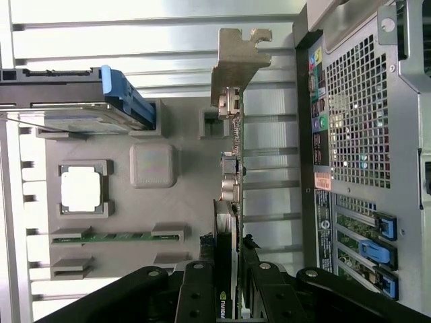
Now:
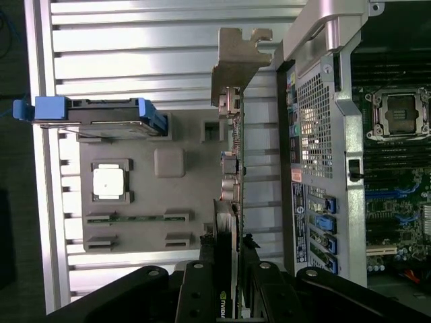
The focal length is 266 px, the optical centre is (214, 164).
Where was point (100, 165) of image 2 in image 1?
[70, 168]
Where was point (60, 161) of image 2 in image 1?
[22, 162]
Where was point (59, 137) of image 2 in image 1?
[20, 132]
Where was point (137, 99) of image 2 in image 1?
[100, 69]
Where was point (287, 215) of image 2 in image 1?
[309, 231]
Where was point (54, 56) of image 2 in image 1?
[13, 29]
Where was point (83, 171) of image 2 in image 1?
[49, 176]
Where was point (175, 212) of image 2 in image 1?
[166, 229]
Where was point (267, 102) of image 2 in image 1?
[282, 89]
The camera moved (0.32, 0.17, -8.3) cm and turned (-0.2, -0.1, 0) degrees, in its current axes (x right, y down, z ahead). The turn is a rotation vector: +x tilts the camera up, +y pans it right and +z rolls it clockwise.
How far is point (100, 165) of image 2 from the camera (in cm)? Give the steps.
In image 1: (70, 168)
Lens distortion: small
Corrected for the turn = (70, 168) rotated by (0.2, 0.1, 0) degrees = (71, 167)
Parallax in x = 71 - 100 = -29 px
Pixels from centre = 71 - 214 = -143 px
Depth = (focal length × move right - pixels from centre × move ahead) / parallax = (266 × 0.32 - (-143) × (-8.3)) / (-29) = (85.12 - 1186.9) / (-29) = -1101.78 / (-29) = 38.0 cm
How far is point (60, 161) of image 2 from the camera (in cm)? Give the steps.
In image 1: (22, 162)
Lens distortion: small
Corrected for the turn = (22, 162) rotated by (0.2, 0.1, 0) degrees = (23, 161)
Parallax in x = 23 - 60 = -37 px
Pixels from centre = 23 - 214 = -191 px
Depth = (focal length × move right - pixels from centre × move ahead) / parallax = (266 × 0.32 - (-191) × (-8.3)) / (-37) = (85.12 - 1585.3) / (-37) = -1500.18 / (-37) = 40.5 cm
